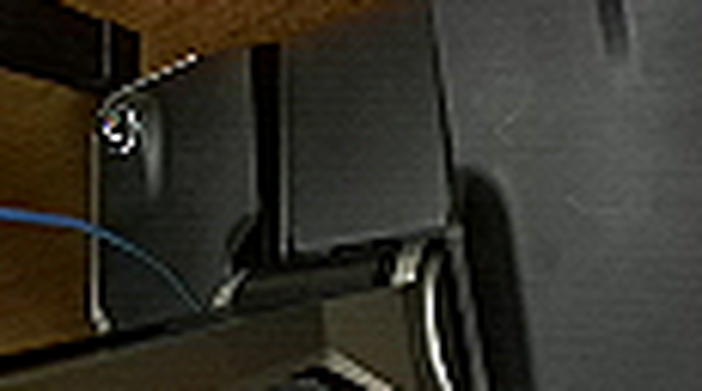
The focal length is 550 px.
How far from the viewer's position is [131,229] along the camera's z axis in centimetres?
61.2

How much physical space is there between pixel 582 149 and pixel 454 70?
0.398ft

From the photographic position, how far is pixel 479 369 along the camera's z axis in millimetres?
369

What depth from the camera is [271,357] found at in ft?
0.793

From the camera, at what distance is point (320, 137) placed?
1.818 feet

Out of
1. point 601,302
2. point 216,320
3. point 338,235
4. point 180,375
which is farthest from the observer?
point 338,235

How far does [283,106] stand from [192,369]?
0.422 m

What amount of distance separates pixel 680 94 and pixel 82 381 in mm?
395

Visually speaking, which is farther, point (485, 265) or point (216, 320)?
point (485, 265)

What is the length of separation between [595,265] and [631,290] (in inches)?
1.12

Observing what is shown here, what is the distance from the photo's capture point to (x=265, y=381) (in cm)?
23.5

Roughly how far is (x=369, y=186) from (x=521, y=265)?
0.542ft

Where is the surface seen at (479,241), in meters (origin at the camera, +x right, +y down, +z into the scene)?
(0.098, 0.035, 0.415)

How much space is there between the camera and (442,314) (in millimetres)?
354

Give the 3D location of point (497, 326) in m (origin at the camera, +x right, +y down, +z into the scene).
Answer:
(0.108, 0.097, 0.398)

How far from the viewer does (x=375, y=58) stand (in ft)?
1.791

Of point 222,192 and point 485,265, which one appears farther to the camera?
point 222,192

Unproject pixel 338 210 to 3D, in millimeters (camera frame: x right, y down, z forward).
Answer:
(-11, 15, 521)

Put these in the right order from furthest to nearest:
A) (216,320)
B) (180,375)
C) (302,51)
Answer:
(302,51), (216,320), (180,375)

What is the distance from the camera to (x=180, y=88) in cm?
60.9

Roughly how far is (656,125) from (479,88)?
5.17 inches

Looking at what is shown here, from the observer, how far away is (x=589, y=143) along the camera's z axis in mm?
399

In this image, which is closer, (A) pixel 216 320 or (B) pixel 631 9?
(A) pixel 216 320
